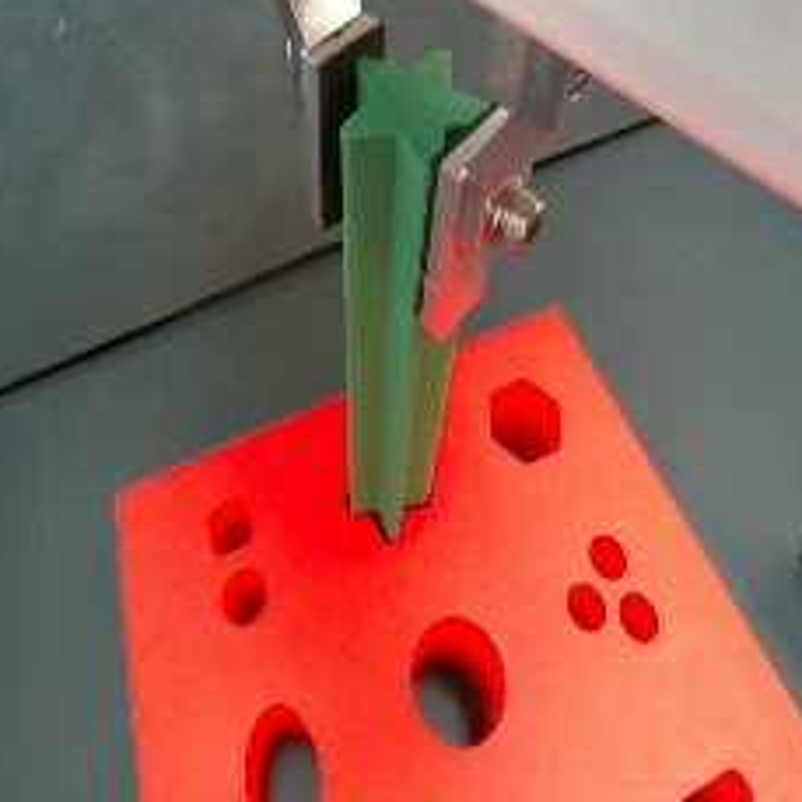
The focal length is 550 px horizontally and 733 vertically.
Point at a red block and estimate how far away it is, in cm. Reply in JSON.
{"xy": [565, 660], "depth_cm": 21.0}
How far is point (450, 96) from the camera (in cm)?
12.9
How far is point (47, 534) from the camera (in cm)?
29.4
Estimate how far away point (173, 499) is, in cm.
24.7
